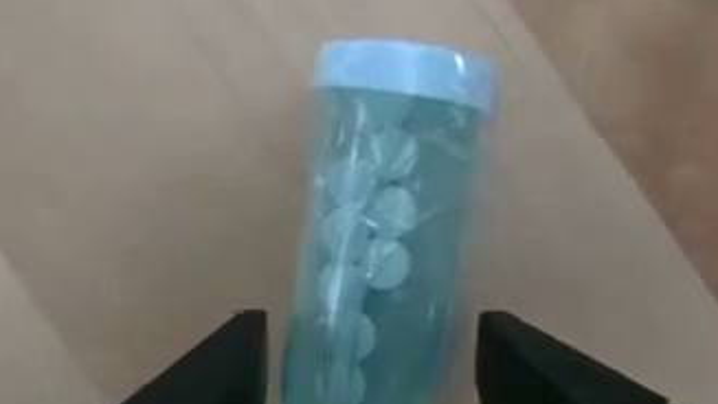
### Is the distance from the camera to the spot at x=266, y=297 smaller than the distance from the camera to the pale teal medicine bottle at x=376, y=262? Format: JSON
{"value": false}

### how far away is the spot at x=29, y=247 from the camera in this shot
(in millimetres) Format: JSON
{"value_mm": 113}

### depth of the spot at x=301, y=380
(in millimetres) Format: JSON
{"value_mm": 97}

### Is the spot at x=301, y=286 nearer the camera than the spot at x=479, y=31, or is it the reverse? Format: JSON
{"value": "spot at x=301, y=286"}

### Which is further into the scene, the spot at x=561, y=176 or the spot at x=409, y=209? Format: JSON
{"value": "spot at x=561, y=176"}

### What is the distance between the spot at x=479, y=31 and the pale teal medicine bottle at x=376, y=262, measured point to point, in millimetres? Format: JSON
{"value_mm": 48}

